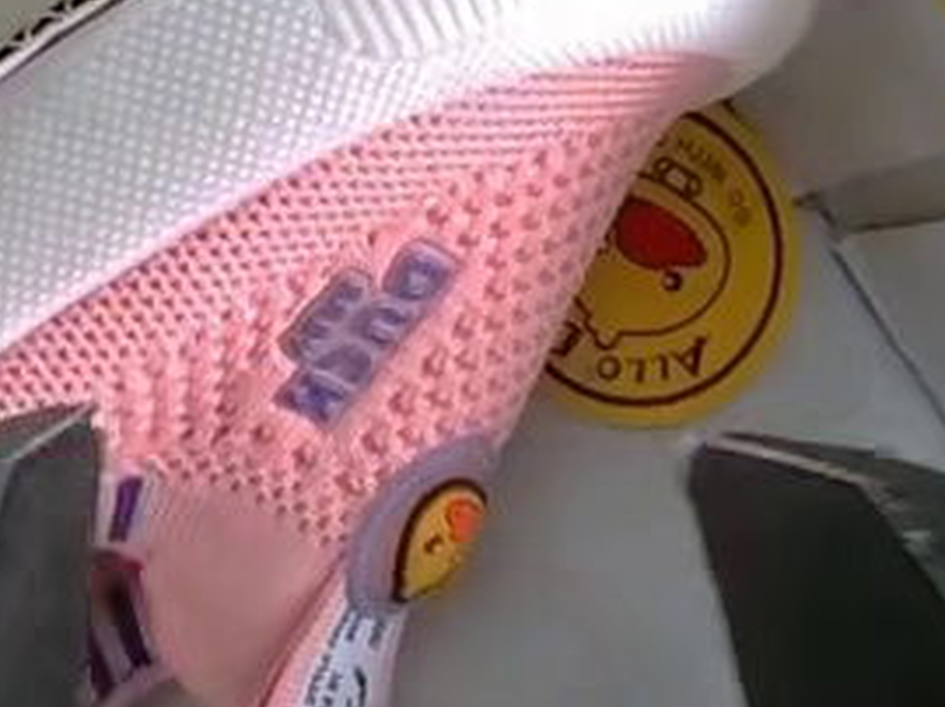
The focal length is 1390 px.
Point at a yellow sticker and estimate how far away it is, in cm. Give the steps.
Location: (687, 278)
Endpoints: (624, 422), (759, 152)
Size in pixels = √((759 - 624)² + (422 - 152)²) = 302 px
Actual size ≈ 4.1 cm
Depth = focal length · actual size / size in pixels = 1390 · 4.1 / 302 = 18.9 cm
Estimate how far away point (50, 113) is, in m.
0.109
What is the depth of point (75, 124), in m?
0.108
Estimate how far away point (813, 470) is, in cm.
9.5
